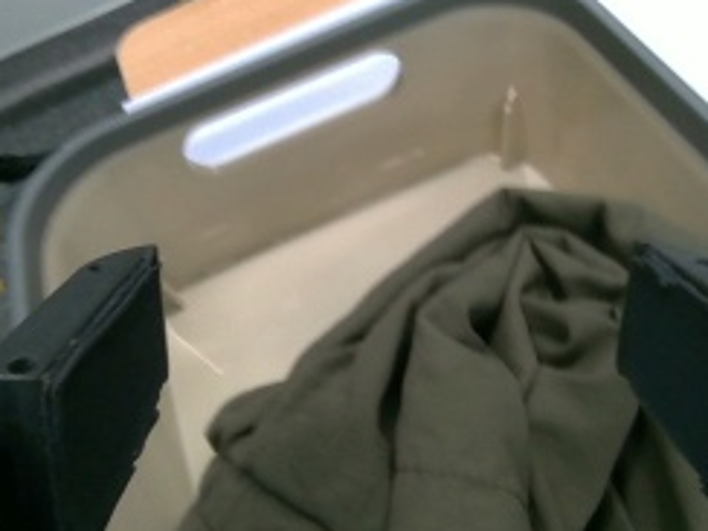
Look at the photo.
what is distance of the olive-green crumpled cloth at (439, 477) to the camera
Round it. That's 11 centimeters.
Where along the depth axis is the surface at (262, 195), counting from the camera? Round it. Estimated at 25 centimeters.
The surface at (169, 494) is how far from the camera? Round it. About 21 centimeters from the camera.
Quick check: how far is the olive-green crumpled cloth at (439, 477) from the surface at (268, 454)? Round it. Roughly 4 centimeters in a straight line.
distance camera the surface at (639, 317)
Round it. About 9 centimeters from the camera.
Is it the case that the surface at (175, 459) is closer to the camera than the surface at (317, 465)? No
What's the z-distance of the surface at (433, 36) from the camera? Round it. Approximately 22 centimeters.
